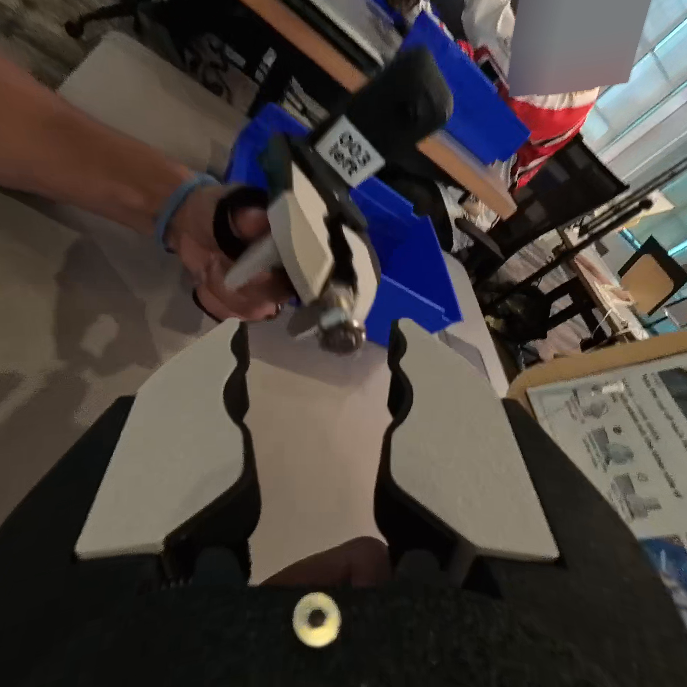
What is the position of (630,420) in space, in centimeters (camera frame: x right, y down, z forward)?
(25.3, 6.9, 36.0)

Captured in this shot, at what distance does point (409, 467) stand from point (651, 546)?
13.76 inches

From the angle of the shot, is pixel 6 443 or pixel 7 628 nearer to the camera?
pixel 7 628

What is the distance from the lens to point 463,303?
804mm

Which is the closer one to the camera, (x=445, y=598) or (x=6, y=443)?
(x=445, y=598)

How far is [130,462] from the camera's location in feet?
0.24

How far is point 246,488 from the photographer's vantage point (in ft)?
0.23

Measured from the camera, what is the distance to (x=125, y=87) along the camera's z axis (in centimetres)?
47.0

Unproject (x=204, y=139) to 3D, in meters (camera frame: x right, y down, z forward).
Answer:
(-0.191, -0.276, 0.522)

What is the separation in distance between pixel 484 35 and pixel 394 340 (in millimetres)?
1386

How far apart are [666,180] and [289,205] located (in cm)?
115.8

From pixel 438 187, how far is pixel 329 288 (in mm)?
1324

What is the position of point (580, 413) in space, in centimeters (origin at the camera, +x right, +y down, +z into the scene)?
(22.1, 6.7, 37.8)

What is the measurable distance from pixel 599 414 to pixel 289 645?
0.41 meters

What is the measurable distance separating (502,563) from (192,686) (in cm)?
4.6

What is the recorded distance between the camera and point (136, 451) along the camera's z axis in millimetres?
74

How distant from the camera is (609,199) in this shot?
54.92 inches

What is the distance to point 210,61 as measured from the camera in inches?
79.74

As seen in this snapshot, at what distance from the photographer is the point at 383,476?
75 millimetres

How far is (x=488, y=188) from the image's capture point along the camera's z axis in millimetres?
821
